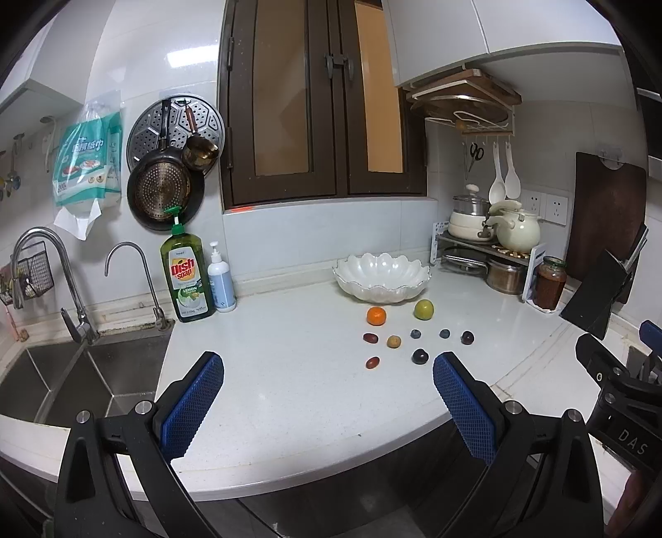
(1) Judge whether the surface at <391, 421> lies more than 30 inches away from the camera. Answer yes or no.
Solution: no
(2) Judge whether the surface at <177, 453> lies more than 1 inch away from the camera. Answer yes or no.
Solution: yes
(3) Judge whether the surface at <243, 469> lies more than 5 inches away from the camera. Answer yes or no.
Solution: yes
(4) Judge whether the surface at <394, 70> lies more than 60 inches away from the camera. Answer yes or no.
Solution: no
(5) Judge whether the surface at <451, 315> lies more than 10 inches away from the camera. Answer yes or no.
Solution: yes
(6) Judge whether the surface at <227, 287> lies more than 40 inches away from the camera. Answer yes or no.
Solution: no
